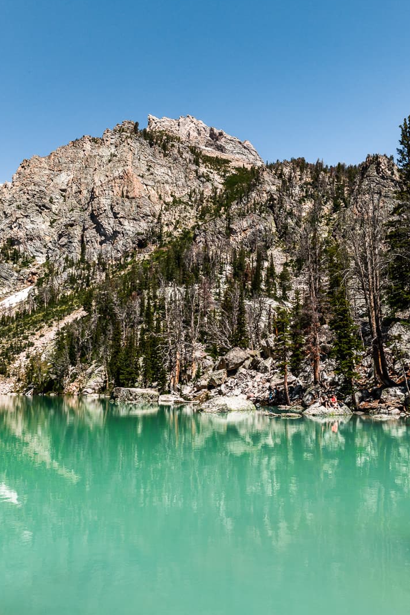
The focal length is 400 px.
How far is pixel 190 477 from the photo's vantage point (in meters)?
17.1

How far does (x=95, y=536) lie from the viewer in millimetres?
11133

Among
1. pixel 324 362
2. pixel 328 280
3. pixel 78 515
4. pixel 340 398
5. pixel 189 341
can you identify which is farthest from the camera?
pixel 189 341

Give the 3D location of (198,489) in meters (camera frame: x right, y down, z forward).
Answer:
(-0.26, 7.03, 15.27)

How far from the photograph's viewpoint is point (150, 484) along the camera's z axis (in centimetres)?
1626

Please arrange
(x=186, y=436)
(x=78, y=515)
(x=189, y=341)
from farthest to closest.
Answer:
(x=189, y=341) > (x=186, y=436) > (x=78, y=515)

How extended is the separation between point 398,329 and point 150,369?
38112 millimetres

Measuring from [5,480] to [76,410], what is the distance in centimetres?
3436

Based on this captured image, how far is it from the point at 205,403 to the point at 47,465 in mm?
27106

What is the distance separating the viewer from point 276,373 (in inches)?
1881

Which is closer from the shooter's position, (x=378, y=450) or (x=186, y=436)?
(x=378, y=450)

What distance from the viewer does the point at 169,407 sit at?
4951 cm

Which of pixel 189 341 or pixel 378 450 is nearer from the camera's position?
pixel 378 450

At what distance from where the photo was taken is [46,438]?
30.2 meters

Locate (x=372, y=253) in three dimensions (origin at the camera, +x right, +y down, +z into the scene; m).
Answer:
(15.46, -5.00, 36.50)

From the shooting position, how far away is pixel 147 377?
6505 cm

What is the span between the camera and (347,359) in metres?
35.7

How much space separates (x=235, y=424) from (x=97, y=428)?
11910mm

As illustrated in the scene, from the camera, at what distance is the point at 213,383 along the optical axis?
53.9 m

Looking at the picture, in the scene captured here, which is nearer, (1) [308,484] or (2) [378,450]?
(1) [308,484]

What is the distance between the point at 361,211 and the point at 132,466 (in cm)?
3141

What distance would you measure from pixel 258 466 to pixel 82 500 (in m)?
8.21

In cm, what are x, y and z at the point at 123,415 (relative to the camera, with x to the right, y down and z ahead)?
(-878, 1170, 4276)
